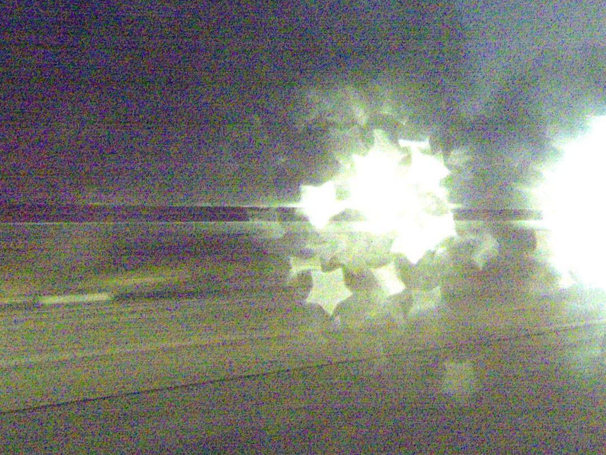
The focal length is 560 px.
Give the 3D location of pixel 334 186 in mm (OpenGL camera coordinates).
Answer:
(2592, 3195, -44737)

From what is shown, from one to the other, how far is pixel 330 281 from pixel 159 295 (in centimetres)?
294

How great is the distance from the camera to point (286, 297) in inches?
327

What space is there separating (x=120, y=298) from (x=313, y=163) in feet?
117

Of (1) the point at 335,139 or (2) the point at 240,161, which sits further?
(1) the point at 335,139

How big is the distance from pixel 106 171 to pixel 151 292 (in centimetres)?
2411

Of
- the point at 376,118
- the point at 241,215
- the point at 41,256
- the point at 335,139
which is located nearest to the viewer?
the point at 41,256

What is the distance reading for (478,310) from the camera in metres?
7.33

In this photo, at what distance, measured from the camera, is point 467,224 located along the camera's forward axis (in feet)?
40.2

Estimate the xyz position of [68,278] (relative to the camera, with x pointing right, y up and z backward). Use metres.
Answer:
(-3.43, -0.71, -8.87)

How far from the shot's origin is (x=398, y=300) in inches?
308

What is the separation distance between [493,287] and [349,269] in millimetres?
2704

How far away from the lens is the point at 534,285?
9212 mm

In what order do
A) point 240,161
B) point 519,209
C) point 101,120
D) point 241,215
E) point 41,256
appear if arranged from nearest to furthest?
1. point 41,256
2. point 241,215
3. point 519,209
4. point 101,120
5. point 240,161

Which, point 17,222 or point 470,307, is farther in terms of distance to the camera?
point 17,222

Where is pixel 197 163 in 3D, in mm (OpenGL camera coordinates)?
(-6506, 3931, -36265)

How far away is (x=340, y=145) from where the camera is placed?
4749cm

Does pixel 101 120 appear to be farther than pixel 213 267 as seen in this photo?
Yes

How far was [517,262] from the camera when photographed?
12154 millimetres

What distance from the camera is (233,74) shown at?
34.6m

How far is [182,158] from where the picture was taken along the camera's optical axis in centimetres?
3552

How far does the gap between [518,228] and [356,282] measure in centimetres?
502

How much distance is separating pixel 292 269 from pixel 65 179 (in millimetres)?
23068
